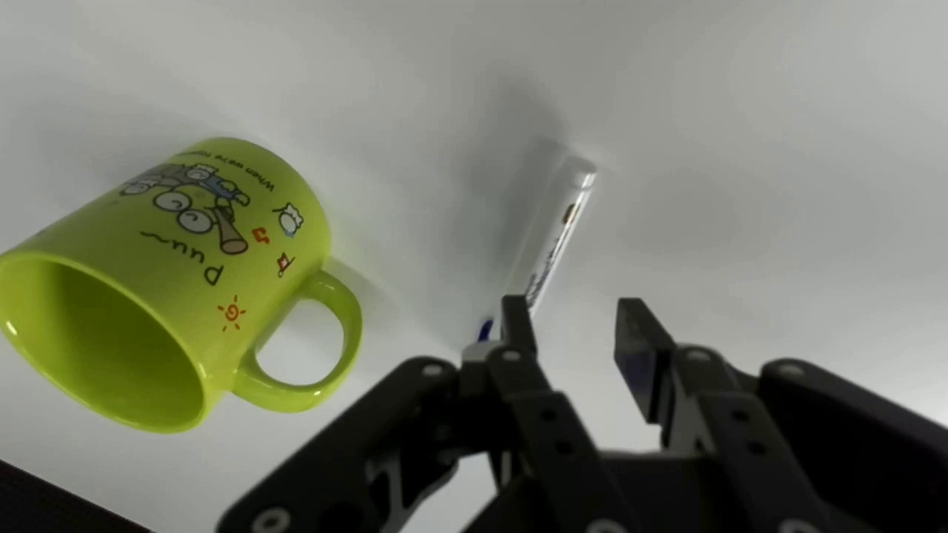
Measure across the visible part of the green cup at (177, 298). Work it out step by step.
Actual size ≈ 8.6 cm
Edges: (117, 188), (229, 392)
Size in pixels = √((229 − 117)² + (392 − 188)²) = 233 px
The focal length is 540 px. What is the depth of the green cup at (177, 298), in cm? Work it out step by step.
Depth = focal length × actual size / size in pixels = 540 × 8.6 / 233 = 19.9 cm
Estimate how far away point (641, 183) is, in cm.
21.1
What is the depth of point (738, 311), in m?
0.235
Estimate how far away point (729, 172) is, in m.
0.201
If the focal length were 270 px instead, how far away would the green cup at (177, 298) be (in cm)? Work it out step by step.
Depth = focal length × actual size / size in pixels = 270 × 8.6 / 233 = 10.0 cm
